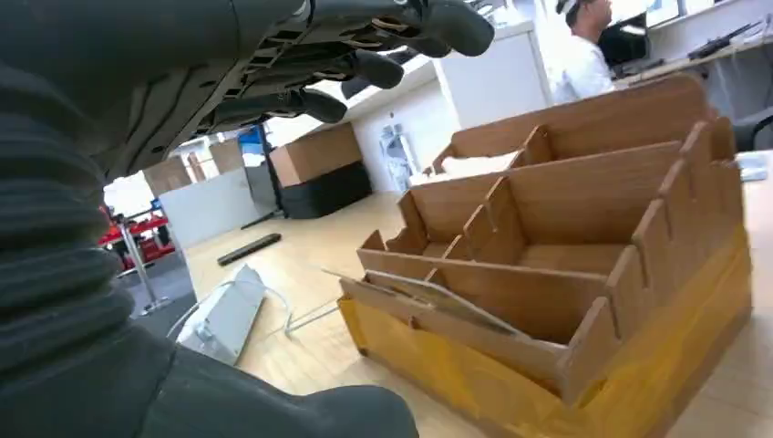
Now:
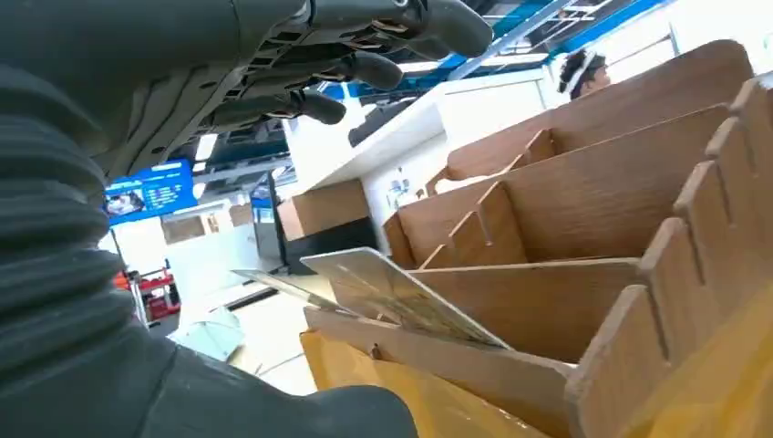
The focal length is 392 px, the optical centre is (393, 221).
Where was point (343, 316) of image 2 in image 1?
[379, 292]
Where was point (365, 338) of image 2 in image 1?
[402, 310]
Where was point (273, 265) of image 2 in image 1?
[268, 208]
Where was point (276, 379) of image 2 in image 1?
[310, 329]
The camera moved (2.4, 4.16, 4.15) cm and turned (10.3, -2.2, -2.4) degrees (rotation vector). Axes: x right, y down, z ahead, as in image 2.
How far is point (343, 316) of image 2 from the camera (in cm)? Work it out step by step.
Match in image 1: (379, 292)
Lens distortion: small
With the camera's turn undone = (379, 292) rotated by (-10.3, 2.2, 2.4) degrees = (389, 368)
Disparity in y = 368 - 316 = 52 px
Pixels from centre = 368 - 221 = 147 px
Depth = (focal length * move down - pixels from centre * move ahead) / disparity = (392 * 4.16 - 147 * 4.15) / 52 = (1630.72 - 610.05) / 52 = 1020.67 / 52 = 19.6 cm
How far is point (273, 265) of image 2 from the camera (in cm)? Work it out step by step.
Match in image 1: (268, 208)
Lens distortion: small
With the camera's turn undone = (268, 208) rotated by (-10.3, 2.2, 2.4) degrees = (283, 274)
Disparity in x = 283 - 273 = 10 px
Pixels from centre = 283 - 393 = -110 px
Depth = (focal length * move right - pixels from centre * move ahead) / disparity = (392 * 2.4 - (-110) * 4.15) / 10 = (940.8 - (-456.5)) / 10 = 1397.3 / 10 = 139.7 cm
